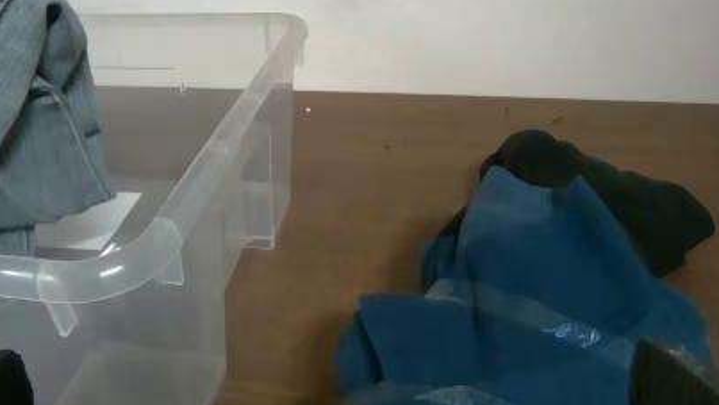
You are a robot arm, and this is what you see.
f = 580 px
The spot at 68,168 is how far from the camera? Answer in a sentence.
Along the camera's viewing axis, the spot at 68,168 is 279 mm out.
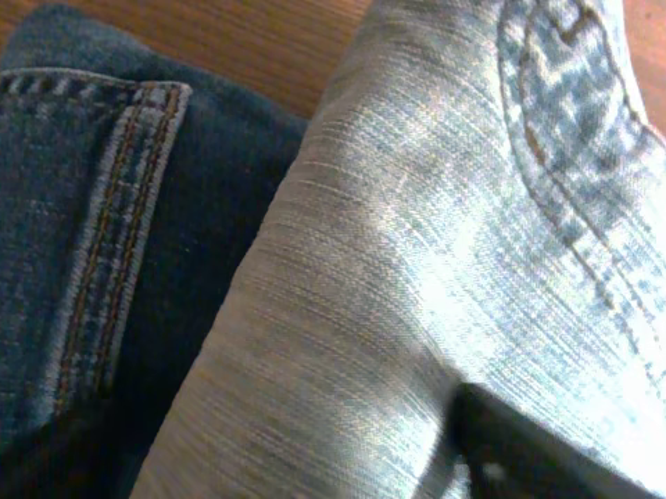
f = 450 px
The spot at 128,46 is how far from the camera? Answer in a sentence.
Along the camera's viewing axis, the spot at 128,46 is 110 mm out.
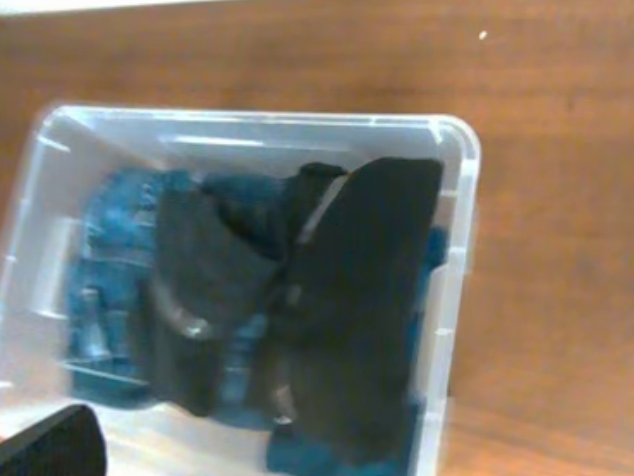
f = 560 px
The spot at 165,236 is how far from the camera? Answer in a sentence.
Along the camera's viewing axis, the spot at 165,236 is 425 mm out.
